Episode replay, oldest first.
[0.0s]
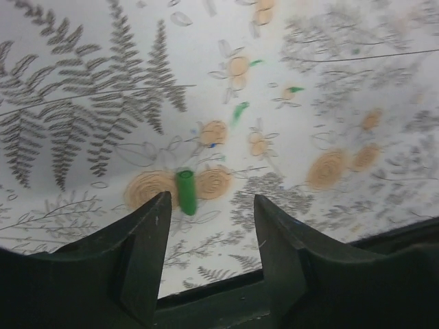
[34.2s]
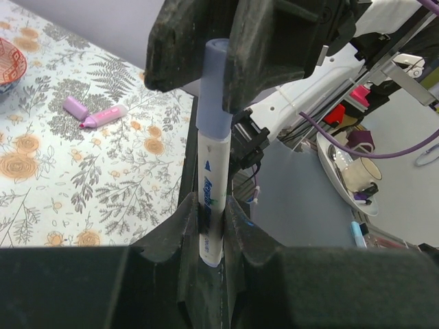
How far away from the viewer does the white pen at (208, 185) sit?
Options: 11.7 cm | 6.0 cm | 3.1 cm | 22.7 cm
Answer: 11.7 cm
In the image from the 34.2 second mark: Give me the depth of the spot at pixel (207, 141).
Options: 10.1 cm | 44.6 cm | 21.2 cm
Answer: 10.1 cm
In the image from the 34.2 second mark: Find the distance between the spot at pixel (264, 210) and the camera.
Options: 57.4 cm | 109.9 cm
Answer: 57.4 cm
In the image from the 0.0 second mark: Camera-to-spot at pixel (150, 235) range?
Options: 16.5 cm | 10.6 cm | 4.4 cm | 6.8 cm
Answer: 10.6 cm
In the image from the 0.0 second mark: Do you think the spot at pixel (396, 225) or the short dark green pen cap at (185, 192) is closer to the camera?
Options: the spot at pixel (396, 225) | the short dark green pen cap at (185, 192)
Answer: the short dark green pen cap at (185, 192)
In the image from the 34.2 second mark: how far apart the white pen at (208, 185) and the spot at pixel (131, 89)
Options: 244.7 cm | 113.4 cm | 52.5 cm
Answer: 52.5 cm
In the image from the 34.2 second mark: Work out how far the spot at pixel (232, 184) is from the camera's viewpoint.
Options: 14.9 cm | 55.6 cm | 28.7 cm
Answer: 55.6 cm
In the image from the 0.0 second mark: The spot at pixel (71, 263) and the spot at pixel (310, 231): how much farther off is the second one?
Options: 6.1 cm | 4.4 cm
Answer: 4.4 cm
